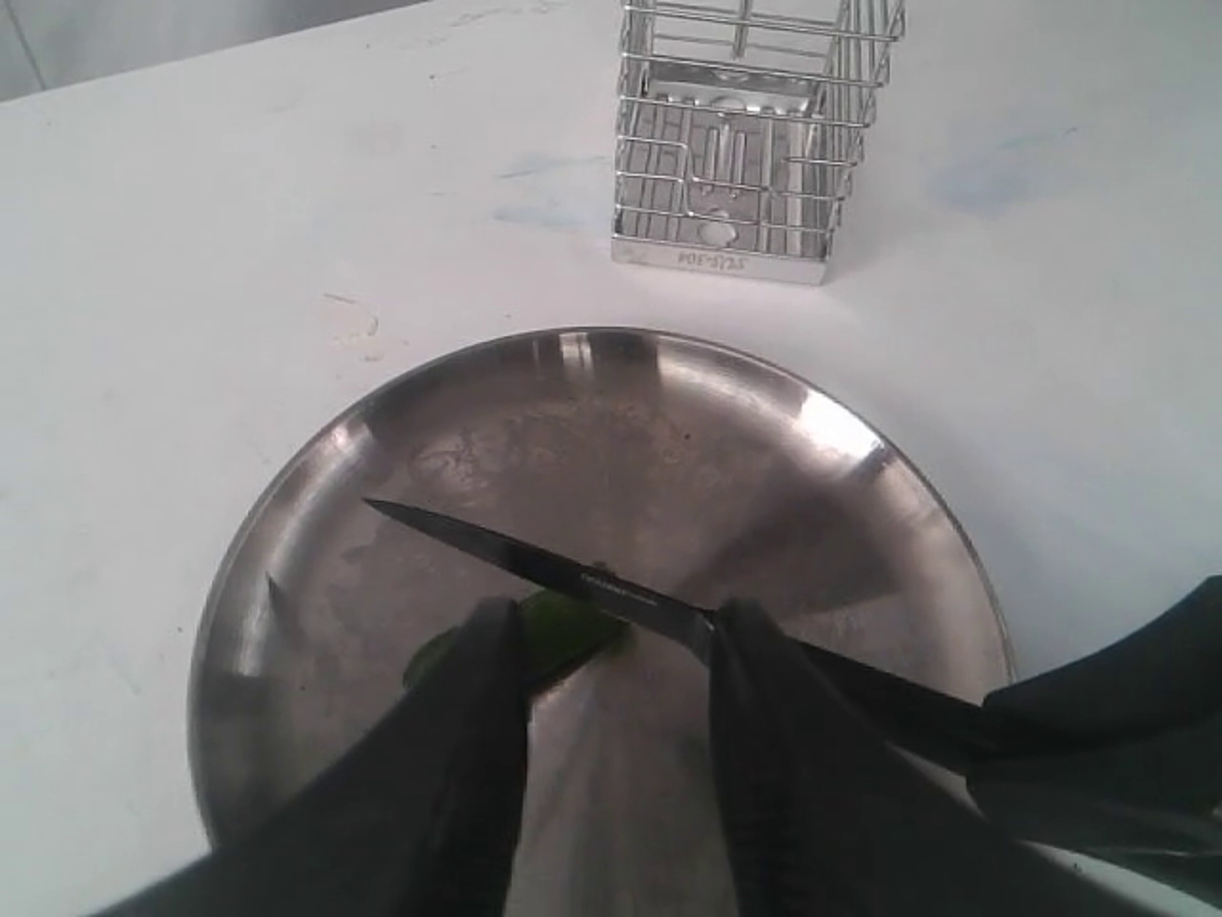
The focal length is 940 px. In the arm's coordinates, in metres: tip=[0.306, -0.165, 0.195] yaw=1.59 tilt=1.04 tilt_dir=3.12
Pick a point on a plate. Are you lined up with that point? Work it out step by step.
Plate: at (673, 459)
Spot straight below the gripper: below the image
Gap right in the image ≈ 0.035 m
Gap up in the image ≈ 0.167 m
Image right, in the arm's axes = (cos(yaw), sin(yaw)) = (cos(1.59), sin(1.59)) = (-0.019, 1.000)
Image up, in the arm's axes = (-sin(yaw), cos(yaw)) = (-1.000, -0.019)
Move = gap right × image right + gap up × image up = 0.035 × (-0.019, 1.000) + 0.167 × (-1.000, -0.019) = (-0.168, 0.032) m
Goal = tip + move = (0.306, -0.165) + (-0.168, 0.032) = (0.138, -0.133) m
Length of the move = √((-0.168)² + 0.032²) = 0.171 m
Lined up (within 0.02 m)? 0.171 ≥ 0.02, so no
